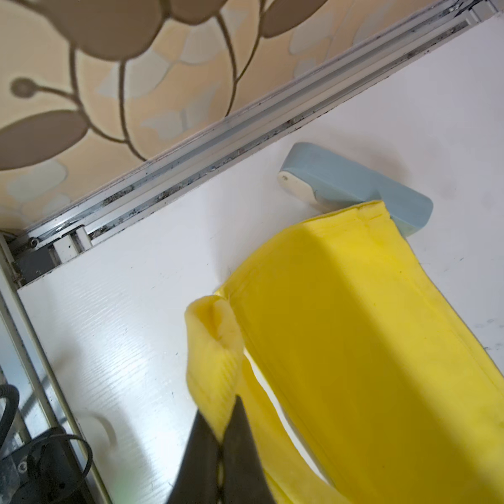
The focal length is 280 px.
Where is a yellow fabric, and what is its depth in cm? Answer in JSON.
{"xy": [416, 427], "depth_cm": 29.3}
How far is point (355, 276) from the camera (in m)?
0.31
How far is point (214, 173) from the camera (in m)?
0.34
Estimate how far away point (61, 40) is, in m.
0.19
